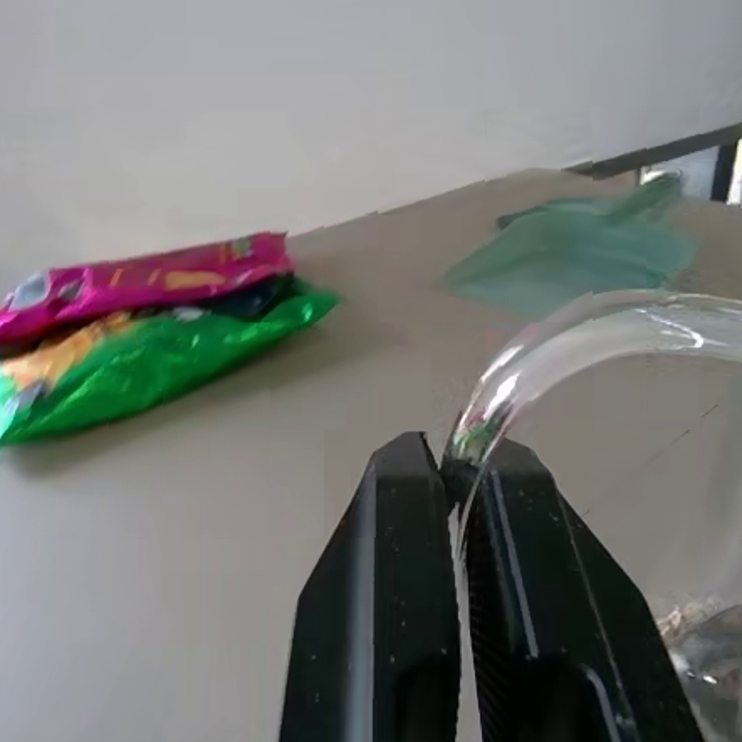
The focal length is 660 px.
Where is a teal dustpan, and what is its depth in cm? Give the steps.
Pixel: (563, 250)
Opposite edges: (449, 285), (669, 227)
Span in the image = √((669 − 449)² + (285 − 227)²) = 228 px
Actual span ≈ 16.6 cm
Distance = focal length × actual span ÷ span in the image = 660 × 16.6 ÷ 228 = 48.1 cm
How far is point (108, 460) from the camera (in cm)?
31.0
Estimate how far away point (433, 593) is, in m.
0.062
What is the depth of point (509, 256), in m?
0.502
